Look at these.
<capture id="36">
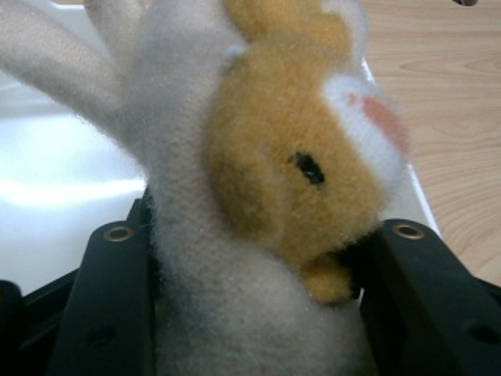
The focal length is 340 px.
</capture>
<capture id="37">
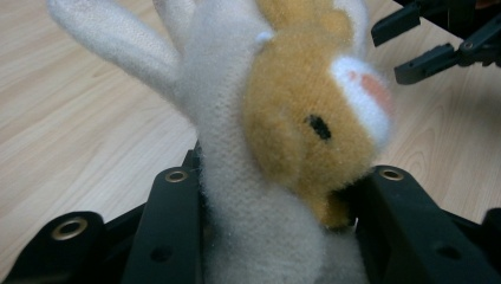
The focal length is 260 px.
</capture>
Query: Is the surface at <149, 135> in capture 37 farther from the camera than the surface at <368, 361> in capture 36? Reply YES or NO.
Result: YES.
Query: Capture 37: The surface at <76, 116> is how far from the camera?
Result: 229 millimeters.
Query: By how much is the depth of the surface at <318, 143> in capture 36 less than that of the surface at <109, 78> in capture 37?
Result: 185 millimeters.
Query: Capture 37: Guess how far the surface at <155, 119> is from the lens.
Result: 239 millimeters.
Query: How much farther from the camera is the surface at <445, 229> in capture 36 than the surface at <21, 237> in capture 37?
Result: 89 millimeters.
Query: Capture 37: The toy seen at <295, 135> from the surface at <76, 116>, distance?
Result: 237 millimeters.
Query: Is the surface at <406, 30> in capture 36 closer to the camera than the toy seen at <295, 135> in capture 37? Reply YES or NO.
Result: NO.
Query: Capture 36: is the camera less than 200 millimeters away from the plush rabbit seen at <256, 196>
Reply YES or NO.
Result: YES.
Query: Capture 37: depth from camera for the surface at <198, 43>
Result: 84 millimeters.
